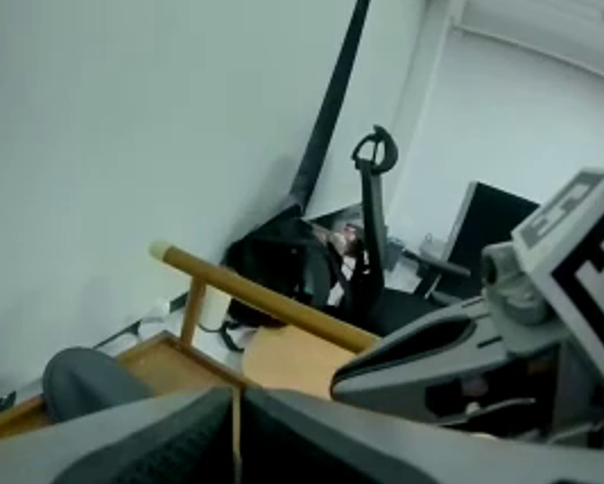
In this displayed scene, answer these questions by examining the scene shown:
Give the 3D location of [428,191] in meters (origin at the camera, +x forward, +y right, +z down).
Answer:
(3.780, 1.423, -0.550)

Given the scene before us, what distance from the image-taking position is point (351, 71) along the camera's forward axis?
53.81 inches

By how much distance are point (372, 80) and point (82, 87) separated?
5.573ft

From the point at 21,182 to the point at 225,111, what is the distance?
1.635 feet

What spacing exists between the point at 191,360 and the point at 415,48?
126.70 inches

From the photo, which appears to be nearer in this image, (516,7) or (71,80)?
(71,80)

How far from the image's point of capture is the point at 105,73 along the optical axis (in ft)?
1.30

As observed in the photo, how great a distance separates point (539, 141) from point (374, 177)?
3322 millimetres

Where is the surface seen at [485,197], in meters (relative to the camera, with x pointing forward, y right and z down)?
(1.795, 0.998, -0.225)

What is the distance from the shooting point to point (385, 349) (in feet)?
0.76

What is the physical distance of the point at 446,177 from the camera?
12.162 ft

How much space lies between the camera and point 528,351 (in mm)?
151

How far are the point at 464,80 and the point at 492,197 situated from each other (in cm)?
242.3

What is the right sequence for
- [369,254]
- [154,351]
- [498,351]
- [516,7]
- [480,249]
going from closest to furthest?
[498,351] < [154,351] < [369,254] < [480,249] < [516,7]

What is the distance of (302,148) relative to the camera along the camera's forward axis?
4.547ft

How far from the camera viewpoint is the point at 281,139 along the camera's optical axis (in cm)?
112.6

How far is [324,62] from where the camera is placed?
122.3cm

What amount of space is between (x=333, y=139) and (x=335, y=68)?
0.31m

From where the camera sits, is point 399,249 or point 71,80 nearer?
point 71,80

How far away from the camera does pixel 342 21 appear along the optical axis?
1227 millimetres

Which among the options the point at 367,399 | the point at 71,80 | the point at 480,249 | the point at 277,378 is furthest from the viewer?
the point at 480,249

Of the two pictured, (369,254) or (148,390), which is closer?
(148,390)

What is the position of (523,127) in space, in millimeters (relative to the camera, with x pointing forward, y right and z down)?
(3396, 2444, -1176)
